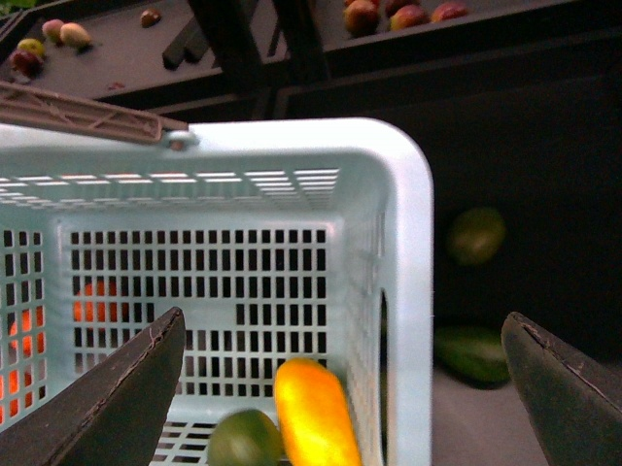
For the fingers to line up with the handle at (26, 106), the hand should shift 112 millimetres left.
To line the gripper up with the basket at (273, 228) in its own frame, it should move 48 millimetres left and 122 millimetres down.
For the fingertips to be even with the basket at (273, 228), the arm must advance 274 millimetres.
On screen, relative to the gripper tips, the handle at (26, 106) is higher.
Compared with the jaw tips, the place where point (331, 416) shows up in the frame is lower.
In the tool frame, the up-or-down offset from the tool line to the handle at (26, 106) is 41 millimetres up.
